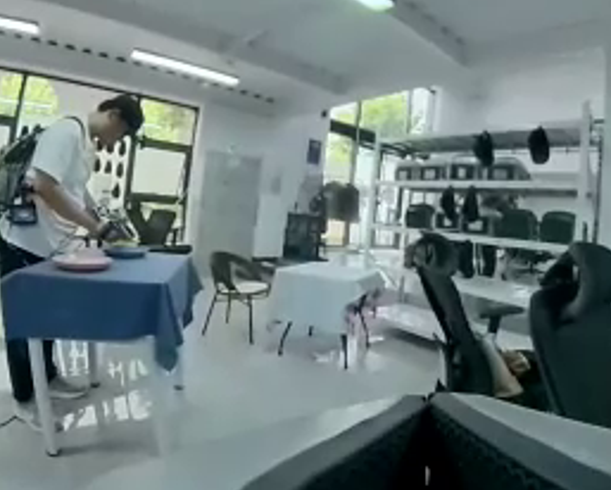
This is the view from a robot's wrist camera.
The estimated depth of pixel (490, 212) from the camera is 261.6 cm.
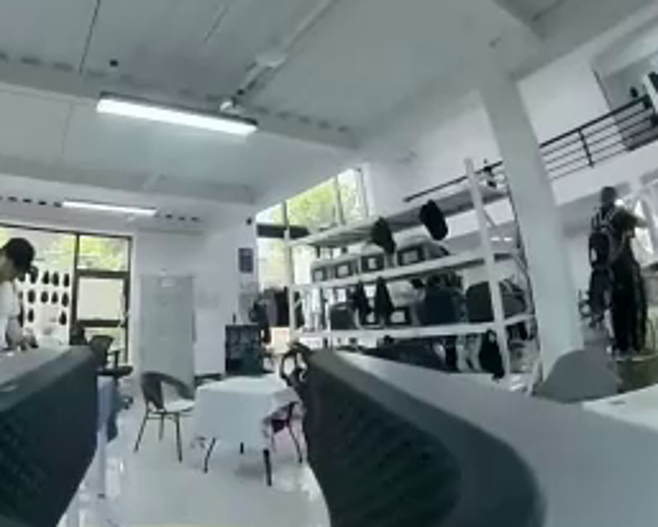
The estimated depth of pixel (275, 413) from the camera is 273.9 cm.
